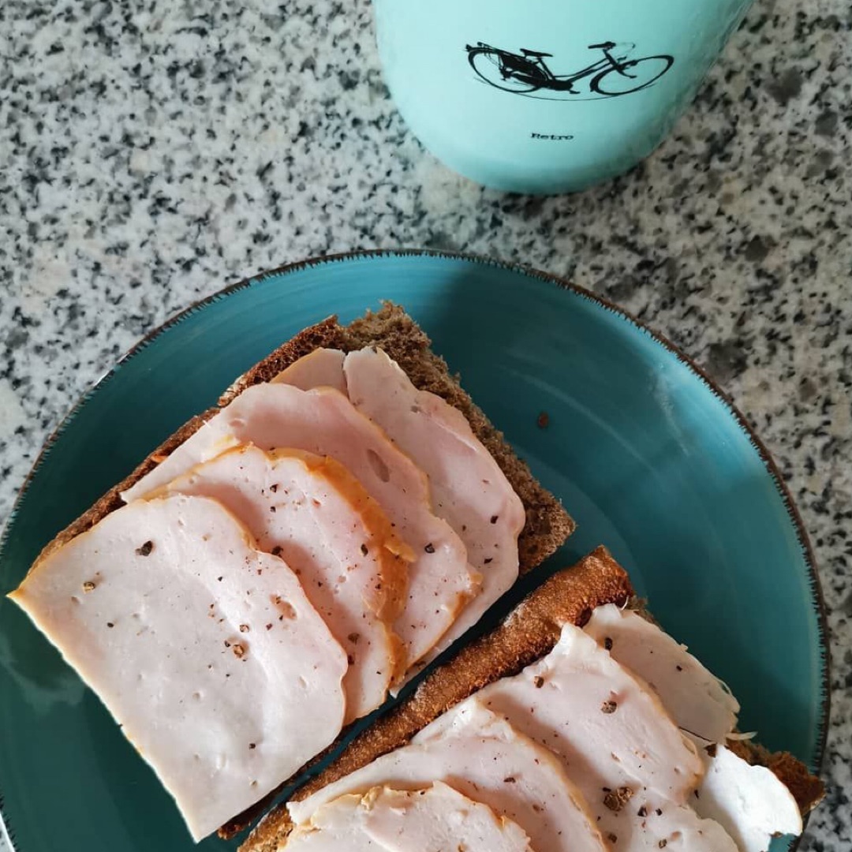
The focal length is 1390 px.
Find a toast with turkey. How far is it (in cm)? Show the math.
Pixel: (297, 526)
Edge pixels: (113, 714), (471, 403)
Apparent span = √((471 - 113)² + (714 - 403)²) = 474 px
Actual span ≈ 12.0 cm
Distance from the camera = focal length × actual span / apparent span = 1390 × 12.0 / 474 = 35.2 cm
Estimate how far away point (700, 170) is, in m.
0.42
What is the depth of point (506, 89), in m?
0.32
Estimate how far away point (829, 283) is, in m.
0.41
